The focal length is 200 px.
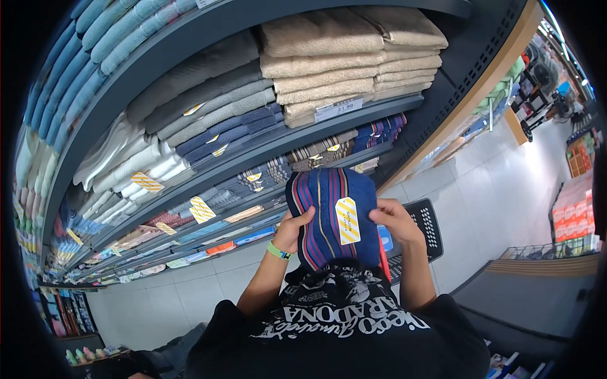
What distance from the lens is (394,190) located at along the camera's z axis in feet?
4.938

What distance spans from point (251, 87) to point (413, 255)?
1.415 feet

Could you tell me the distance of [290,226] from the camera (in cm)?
39.3

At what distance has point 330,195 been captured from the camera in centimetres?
37.6

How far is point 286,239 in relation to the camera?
1.309 ft

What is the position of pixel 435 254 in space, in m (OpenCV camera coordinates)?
(0.767, 0.395, 0.974)

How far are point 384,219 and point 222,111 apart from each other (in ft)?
1.104

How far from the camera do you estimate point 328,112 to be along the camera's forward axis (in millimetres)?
339

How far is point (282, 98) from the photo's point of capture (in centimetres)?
27.6

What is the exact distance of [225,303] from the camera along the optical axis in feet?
1.128

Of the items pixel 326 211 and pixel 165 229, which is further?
pixel 165 229

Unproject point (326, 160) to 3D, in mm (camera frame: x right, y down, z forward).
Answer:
(45, -89, 568)

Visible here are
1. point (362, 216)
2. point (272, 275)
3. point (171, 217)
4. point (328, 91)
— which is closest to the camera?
point (328, 91)

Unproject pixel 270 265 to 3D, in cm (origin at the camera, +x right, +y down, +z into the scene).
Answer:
(-8.9, 16.6, 40.2)

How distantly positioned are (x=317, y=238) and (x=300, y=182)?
126mm

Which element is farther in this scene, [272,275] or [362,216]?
[272,275]

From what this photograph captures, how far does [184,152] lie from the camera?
0.295 meters

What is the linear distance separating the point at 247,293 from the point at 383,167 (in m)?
0.742

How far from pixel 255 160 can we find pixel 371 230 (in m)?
0.281

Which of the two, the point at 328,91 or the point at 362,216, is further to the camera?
the point at 362,216

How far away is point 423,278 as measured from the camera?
0.339m

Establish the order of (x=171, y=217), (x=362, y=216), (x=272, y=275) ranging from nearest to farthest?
(x=362, y=216) < (x=272, y=275) < (x=171, y=217)

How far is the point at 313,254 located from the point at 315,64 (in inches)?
14.15
